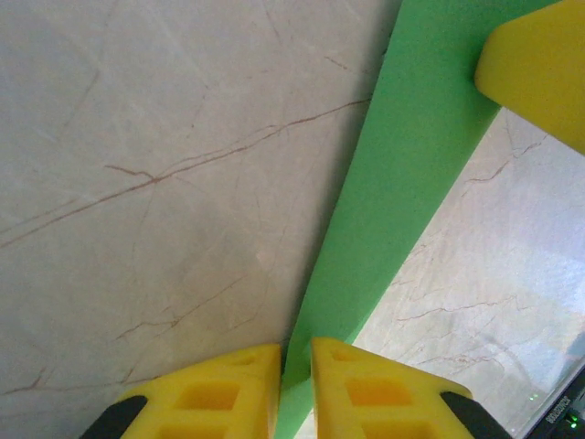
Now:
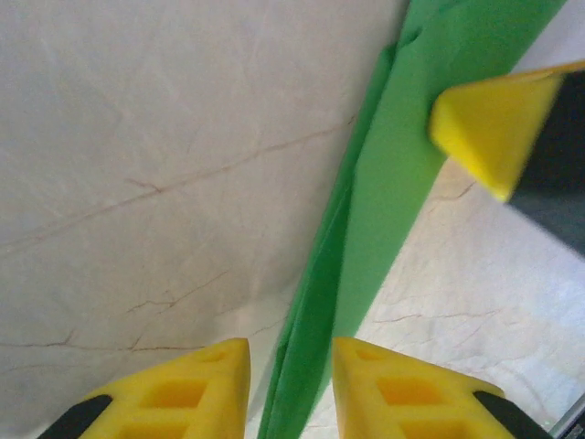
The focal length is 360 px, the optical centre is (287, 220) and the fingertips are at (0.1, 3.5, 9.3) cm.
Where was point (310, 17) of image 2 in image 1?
out of view
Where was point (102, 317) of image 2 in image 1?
[83, 349]
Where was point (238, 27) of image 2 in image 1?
out of view
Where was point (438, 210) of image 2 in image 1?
[470, 194]
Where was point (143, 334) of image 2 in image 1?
[137, 363]
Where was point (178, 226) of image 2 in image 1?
[181, 225]
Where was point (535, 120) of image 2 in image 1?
out of view
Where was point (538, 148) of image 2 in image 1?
out of view
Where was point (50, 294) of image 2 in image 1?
[8, 327]
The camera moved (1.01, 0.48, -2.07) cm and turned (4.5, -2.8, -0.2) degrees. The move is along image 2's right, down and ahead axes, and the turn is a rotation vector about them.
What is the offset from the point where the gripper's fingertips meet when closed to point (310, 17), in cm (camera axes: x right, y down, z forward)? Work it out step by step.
In image 1: out of view, so can't triangulate
Estimated depth ≈ 9.3 cm
Right of the camera = (x - centre x) · depth / focal length = (310 - 287) · 9.3 / 360 = 0.6 cm
Down from the camera = (y - centre y) · depth / focal length = (17 - 220) · 9.3 / 360 = -5.2 cm
Offset = (right, down, depth) - fingertips = (0.6, -5.2, 9.3) - (0.1, 3.5, 9.3) = (0.5, -8.7, 0.0) cm
Between the fingers? no
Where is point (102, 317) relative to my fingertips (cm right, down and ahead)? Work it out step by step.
In image 1: (83, 349)
Lens distortion: small
With the camera's turn undone = (83, 349) rotated by (-4.5, 2.8, 0.2) degrees = (99, 377)
Shift in y = 377 - 317 = 60 px
Pixels from centre = 377 - 220 = 157 px
Depth = (focal length · move down - pixels from centre · move ahead) / shift = (360 · 0.48 - 157 · (-2.07)) / 60 = (172.8 - (-324.99)) / 60 = 497.79 / 60 = 8.3 cm
Right of the camera = (x - centre x) · depth / focal length = (102 - 287) · 8.3 / 360 = -4.3 cm
Down from the camera = (y - centre y) · depth / focal length = (317 - 220) · 8.3 / 360 = 2.2 cm
Offset = (right, down, depth) - fingertips = (-4.3, 2.2, 8.3) - (0.1, 3.5, 9.3) = (-4.4, -1.3, -1.0) cm
Between the fingers? maybe
